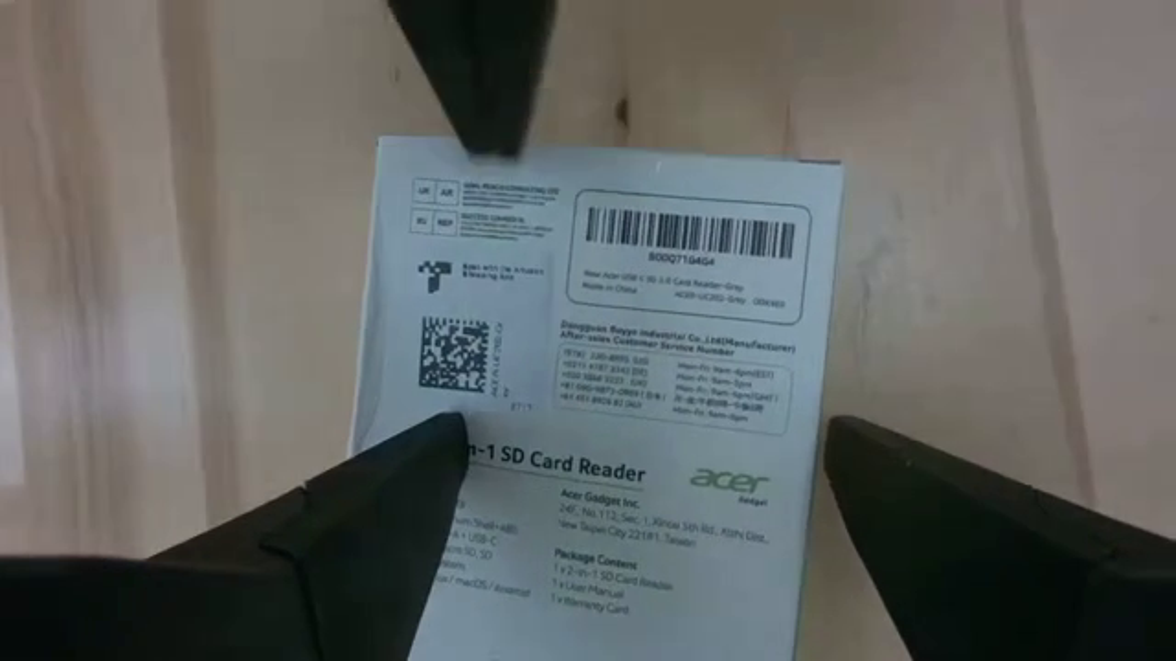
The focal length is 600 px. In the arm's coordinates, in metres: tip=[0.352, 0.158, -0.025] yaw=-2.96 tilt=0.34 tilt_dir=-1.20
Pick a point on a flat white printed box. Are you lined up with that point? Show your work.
Flat white printed box: pixel (598, 388)
Spot straight below the gripper: (647, 432)
Offset right in the picture ≈ -0.009 m
Offset up in the picture ≈ 0.009 m
Picture right, in the arm's axes = (cos(yaw), sin(yaw)) = (cos(-2.96), sin(-2.96)) = (-0.984, -0.181)
Picture up, in the arm's axes = (-sin(yaw), cos(yaw)) = (0.181, -0.984)
Move = offset right · picture right + offset up · picture up = -0.009 · (-0.984, -0.181) + 0.009 · (0.181, -0.984) = (0.010, -0.007) m
Target = tip + move = (0.352, 0.158) + (0.010, -0.007) = (0.362, 0.151) m
Distance to move = √(0.010² + (-0.007)²) = 0.012 m
Lined up (within 0.02 m)? 0.012 < 0.02, so yes
